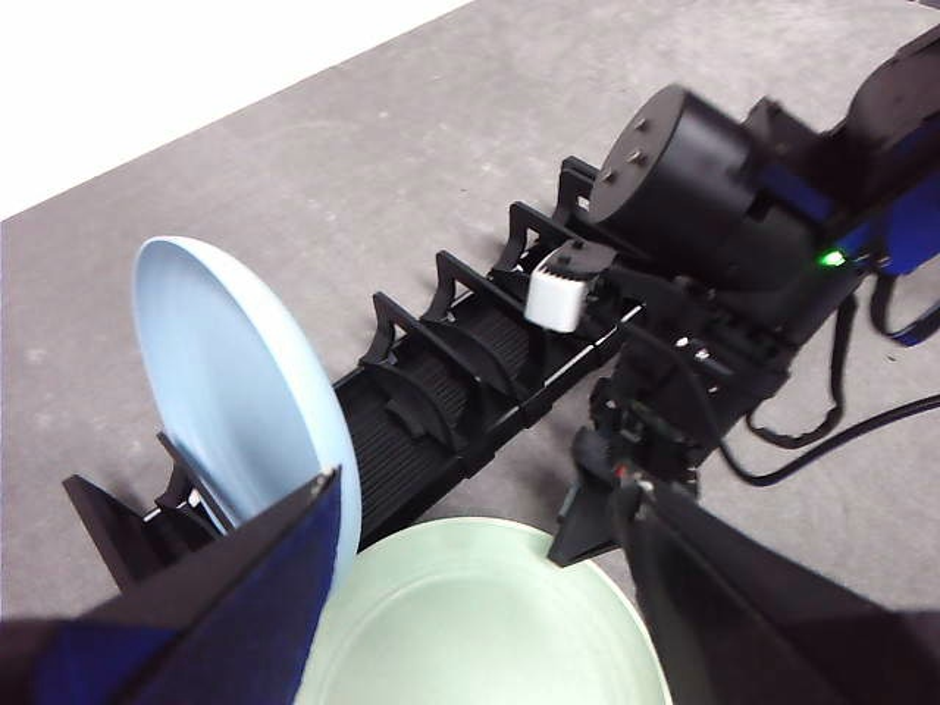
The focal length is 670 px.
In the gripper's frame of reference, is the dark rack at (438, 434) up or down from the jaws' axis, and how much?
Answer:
130 millimeters down
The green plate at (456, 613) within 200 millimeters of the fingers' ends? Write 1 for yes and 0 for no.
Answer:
0
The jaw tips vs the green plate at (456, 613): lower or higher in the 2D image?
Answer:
higher
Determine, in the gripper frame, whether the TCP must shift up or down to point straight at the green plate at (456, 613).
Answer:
down
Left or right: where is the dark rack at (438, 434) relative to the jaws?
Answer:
left
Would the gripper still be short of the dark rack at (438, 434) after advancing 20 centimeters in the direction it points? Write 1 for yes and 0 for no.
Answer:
1
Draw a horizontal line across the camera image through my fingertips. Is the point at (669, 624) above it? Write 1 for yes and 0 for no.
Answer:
0
